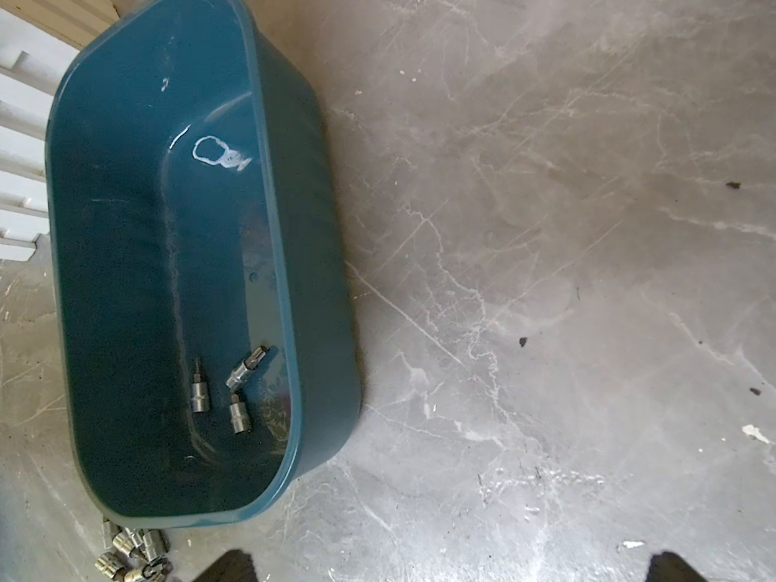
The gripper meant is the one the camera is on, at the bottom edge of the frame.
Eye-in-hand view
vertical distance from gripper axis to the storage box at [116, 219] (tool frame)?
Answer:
up: 2.8 centimeters
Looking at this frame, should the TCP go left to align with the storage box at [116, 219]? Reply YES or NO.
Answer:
YES
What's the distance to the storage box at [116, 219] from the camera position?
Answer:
27.3 centimeters
